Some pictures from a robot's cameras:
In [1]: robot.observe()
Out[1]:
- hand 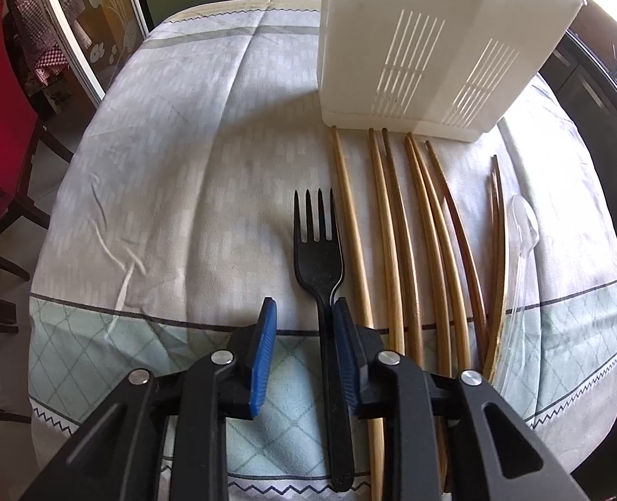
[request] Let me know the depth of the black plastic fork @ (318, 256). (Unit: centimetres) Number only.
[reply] 14
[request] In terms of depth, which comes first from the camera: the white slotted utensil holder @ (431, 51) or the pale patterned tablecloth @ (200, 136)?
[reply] white slotted utensil holder
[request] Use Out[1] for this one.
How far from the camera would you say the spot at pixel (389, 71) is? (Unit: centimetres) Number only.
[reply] 12
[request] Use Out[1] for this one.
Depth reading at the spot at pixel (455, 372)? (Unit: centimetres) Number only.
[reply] 13
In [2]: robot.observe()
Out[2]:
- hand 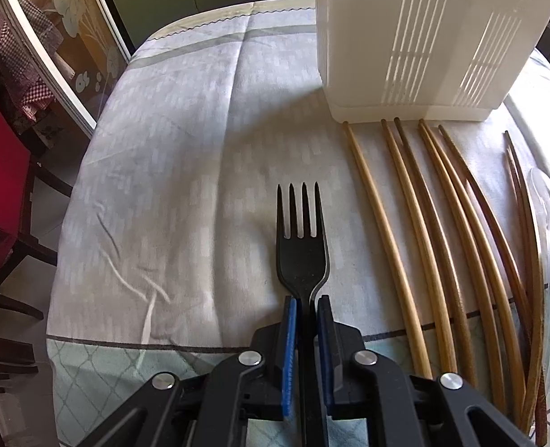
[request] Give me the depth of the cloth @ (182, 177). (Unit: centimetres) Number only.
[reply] 17
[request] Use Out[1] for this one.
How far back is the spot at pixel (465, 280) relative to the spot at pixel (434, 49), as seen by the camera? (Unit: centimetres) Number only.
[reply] 4
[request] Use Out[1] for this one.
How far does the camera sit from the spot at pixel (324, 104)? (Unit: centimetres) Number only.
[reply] 15
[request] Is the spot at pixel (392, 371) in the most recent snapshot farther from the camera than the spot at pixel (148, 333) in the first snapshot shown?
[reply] no
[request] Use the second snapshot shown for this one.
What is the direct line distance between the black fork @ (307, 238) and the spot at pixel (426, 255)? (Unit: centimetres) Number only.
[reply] 6
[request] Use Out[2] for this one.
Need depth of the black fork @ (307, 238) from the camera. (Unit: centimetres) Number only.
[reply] 14
